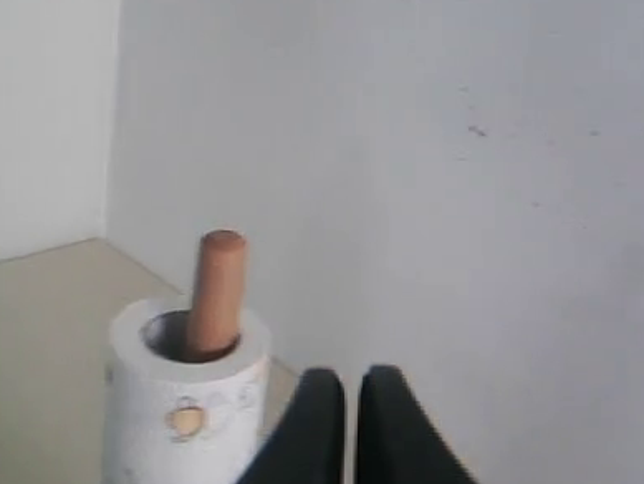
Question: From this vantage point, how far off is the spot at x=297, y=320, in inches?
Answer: That's 34.6 in.

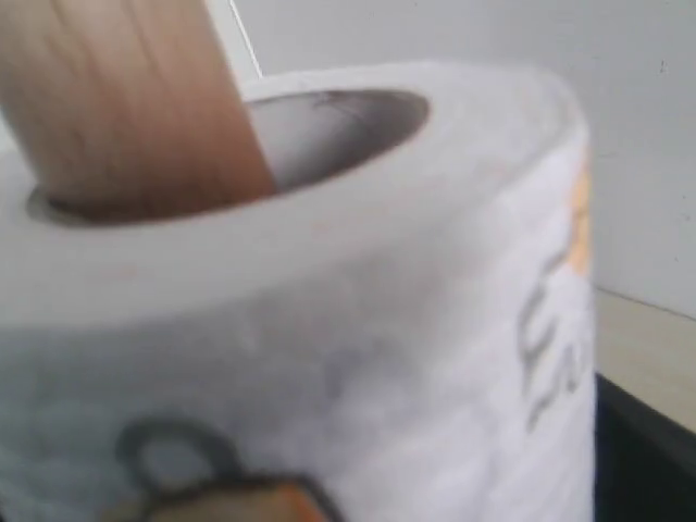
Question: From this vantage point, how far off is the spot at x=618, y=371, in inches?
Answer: That's 14.1 in.

